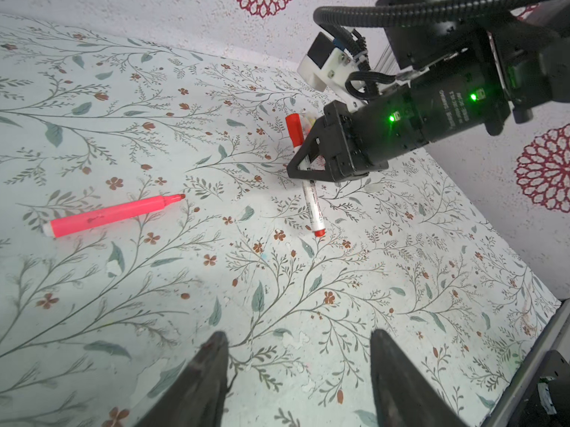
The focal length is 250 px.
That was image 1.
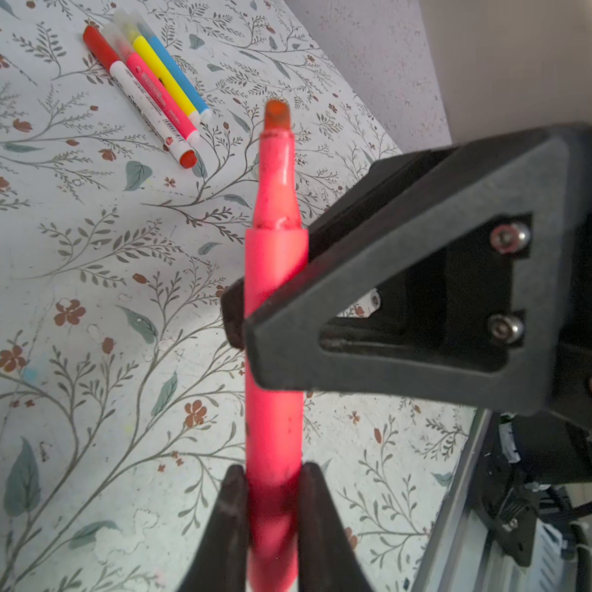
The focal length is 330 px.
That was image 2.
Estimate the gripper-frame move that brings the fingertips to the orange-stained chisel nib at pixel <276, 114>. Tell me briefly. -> 0.1 centimeters to the right, 8.8 centimeters up and 3.6 centimeters forward, gripper frame.
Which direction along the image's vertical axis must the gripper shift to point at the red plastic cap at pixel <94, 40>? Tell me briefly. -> The answer is up.
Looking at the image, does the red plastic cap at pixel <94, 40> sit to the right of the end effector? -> no
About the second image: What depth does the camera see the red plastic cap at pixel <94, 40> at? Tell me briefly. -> 29.7 centimeters, roughly.
